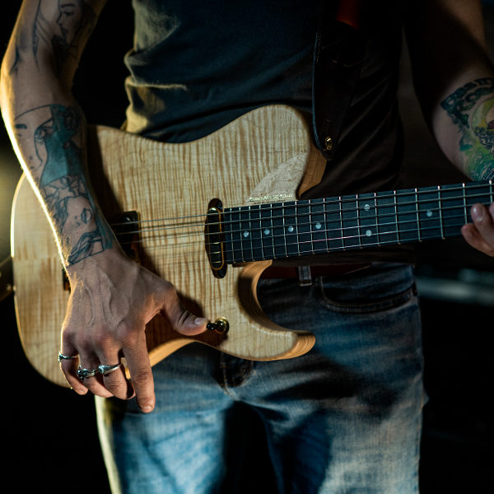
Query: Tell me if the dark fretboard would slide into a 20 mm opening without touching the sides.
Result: No
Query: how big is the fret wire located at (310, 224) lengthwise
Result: Approx. 54 mm
